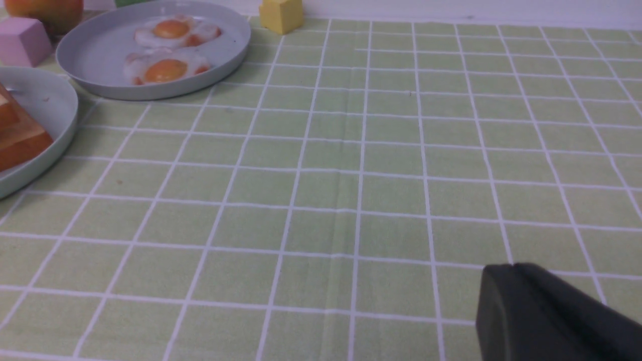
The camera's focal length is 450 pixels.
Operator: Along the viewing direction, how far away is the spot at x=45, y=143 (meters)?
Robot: Looks like 0.354 meters.
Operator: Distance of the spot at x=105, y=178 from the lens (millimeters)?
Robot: I'd estimate 341 millimeters.
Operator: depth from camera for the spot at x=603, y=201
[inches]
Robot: The camera is 12.7 inches from the spot at x=603, y=201.
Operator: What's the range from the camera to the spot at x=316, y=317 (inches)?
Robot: It's about 10.2 inches away.
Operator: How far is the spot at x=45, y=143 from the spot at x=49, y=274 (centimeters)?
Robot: Close to 12.5 centimeters.
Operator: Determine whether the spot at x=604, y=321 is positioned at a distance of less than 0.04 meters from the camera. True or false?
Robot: false
